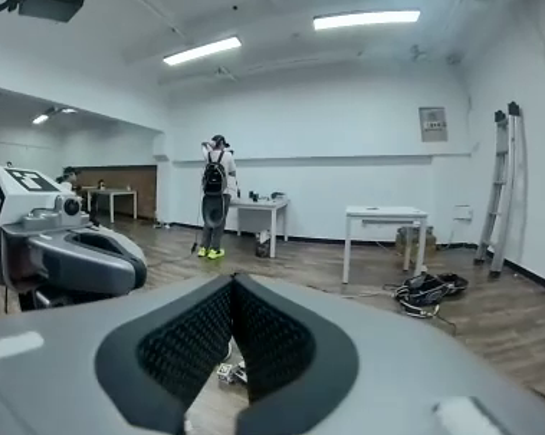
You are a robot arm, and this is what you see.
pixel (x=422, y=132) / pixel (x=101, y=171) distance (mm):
7563
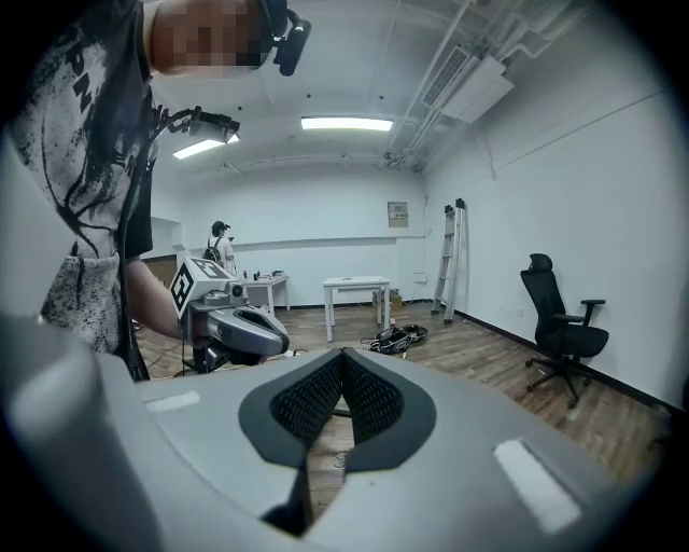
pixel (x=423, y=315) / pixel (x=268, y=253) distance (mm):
3215
